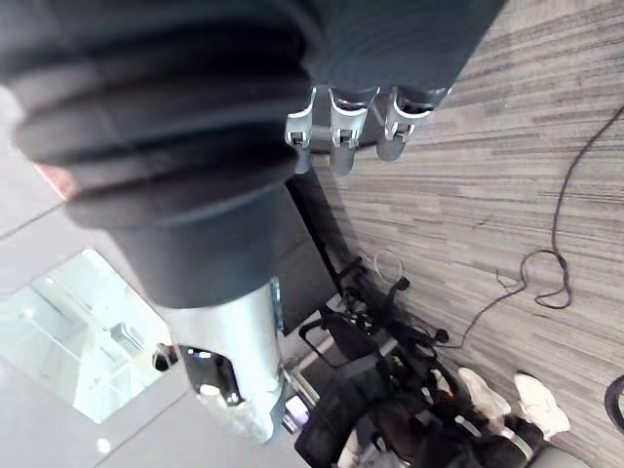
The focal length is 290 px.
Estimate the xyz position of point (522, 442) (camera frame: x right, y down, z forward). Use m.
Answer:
(0.868, 0.788, 1.160)

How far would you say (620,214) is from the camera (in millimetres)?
560

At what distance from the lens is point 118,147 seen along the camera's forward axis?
0.069 meters

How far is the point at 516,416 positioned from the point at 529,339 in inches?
22.19

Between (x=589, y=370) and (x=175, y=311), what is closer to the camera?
(x=175, y=311)

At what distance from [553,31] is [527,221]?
0.415 metres

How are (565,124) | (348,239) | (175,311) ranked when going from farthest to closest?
(348,239) → (565,124) → (175,311)

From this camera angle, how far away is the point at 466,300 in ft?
3.580

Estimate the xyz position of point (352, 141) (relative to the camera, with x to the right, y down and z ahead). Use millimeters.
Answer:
(27, -58, 164)

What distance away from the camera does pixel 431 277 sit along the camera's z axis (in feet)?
3.848

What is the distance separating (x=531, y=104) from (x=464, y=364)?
1218 millimetres

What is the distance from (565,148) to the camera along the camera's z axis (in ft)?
1.872

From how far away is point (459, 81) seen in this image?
647 mm

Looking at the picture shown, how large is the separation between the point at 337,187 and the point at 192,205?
128.7cm

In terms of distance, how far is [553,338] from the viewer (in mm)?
888

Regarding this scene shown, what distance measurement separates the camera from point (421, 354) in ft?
4.732

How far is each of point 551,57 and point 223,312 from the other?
0.695 metres

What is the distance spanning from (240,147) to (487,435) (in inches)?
62.92

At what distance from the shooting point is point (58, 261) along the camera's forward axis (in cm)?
99.9

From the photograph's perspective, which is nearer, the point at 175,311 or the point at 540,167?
the point at 175,311

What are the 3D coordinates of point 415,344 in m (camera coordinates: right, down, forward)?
(0.542, 0.486, 1.436)

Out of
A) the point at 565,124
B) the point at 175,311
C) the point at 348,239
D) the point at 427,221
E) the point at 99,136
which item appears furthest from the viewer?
the point at 348,239

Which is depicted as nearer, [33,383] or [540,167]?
[540,167]
